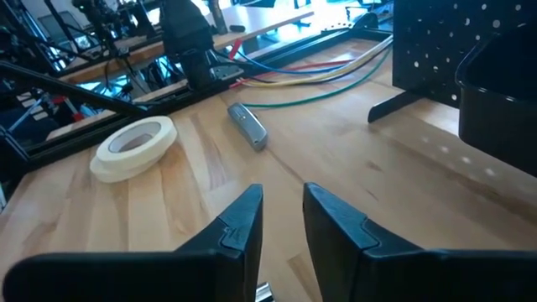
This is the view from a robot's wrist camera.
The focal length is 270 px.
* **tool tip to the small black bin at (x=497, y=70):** 14.6cm
